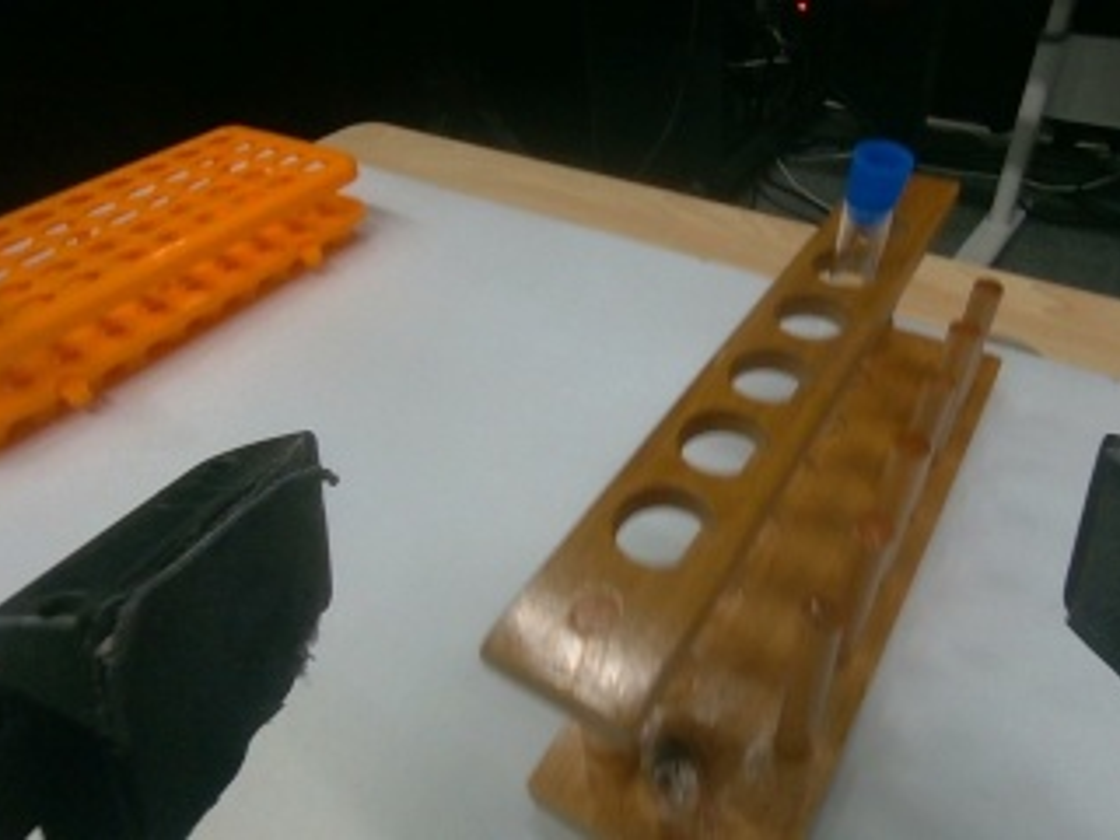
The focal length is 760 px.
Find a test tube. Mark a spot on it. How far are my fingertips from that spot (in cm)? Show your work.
Where the fingertips would meet: pixel (678, 463), depth ≈ 11.2 cm
Test tube: pixel (880, 173), depth ≈ 20.5 cm
Ahead = object depth - fingertip depth = 20.5 - 11.2 = 9.3 cm
Right of the fingertips ≈ 6.2 cm
Down from the fingertips ≈ -7.3 cm
Straight-line distance = √(ahead² + right² + down²) = √(9.3² + 6.2² + (-7.3)²) = 13.3 cm
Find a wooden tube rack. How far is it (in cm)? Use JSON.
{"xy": [834, 481], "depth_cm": 26.8}
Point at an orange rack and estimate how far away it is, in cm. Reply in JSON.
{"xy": [40, 306], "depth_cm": 33.9}
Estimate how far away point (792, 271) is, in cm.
24.2
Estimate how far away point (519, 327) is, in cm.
37.8
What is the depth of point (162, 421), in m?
0.340
